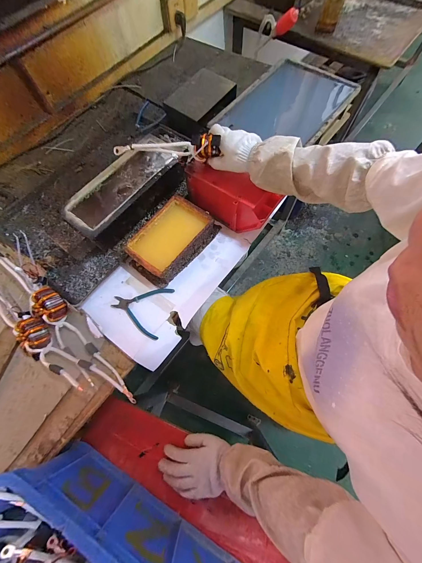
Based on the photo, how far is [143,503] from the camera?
0.459m

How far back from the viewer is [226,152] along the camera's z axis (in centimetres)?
47.3

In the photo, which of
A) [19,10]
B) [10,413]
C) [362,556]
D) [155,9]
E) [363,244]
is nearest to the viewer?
[362,556]

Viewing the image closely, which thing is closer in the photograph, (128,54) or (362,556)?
(362,556)

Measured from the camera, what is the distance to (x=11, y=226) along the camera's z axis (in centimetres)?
65.6

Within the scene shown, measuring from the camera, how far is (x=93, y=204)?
1.907ft

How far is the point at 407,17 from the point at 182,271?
1.582 metres

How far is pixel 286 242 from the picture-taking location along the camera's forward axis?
149.8cm

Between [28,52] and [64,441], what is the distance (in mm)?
1082

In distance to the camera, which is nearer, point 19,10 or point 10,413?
point 10,413

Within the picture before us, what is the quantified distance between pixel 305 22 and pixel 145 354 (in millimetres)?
1534

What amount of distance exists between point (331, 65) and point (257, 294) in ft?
3.844

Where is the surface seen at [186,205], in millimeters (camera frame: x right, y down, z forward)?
(-63, -197, 585)

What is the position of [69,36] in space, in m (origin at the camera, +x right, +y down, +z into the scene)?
(-0.459, -0.791, 0.729)

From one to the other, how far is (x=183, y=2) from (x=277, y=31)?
42.8 centimetres

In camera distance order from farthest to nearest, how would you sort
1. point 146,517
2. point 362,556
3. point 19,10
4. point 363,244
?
point 363,244 > point 19,10 > point 146,517 > point 362,556

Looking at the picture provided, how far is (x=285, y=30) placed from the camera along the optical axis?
100.9 centimetres

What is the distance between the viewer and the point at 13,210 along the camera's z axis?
0.678 m

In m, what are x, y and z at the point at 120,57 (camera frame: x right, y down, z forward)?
(-0.354, -0.878, 0.882)

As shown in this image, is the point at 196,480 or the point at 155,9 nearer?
the point at 196,480

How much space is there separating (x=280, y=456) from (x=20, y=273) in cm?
104.8

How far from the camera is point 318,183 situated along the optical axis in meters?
0.409

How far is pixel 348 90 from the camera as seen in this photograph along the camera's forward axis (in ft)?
2.548
